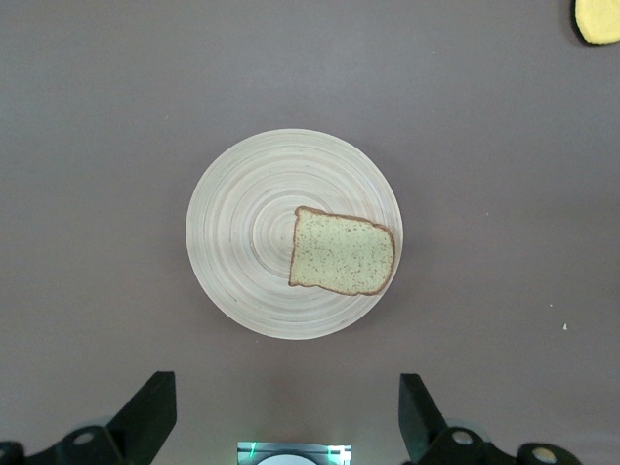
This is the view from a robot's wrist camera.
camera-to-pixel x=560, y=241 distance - 54.7 centimeters
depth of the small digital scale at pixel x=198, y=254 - Not in the image
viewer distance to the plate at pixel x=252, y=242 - 54.7 centimeters
